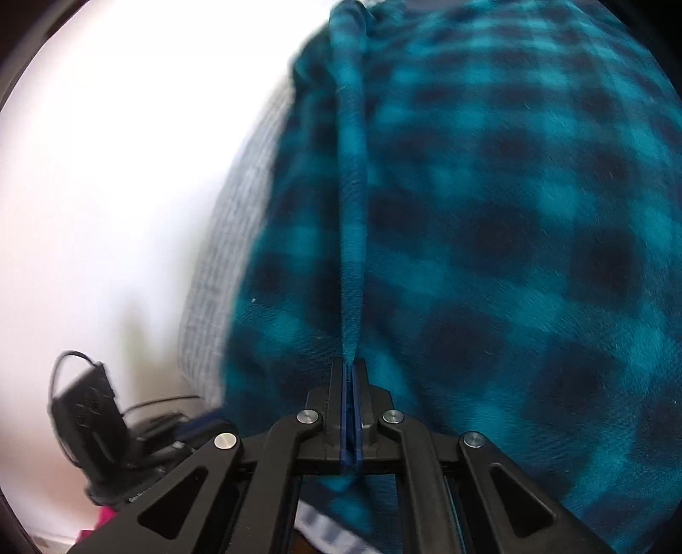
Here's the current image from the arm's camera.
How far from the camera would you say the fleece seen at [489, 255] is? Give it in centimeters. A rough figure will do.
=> 11 cm
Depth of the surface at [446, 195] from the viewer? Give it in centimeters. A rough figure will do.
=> 12 cm
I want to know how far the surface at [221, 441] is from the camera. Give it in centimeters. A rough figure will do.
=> 6 cm
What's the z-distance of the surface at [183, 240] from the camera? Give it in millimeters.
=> 401 mm
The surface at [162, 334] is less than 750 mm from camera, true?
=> Yes
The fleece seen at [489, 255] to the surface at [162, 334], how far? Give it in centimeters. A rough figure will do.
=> 53 cm
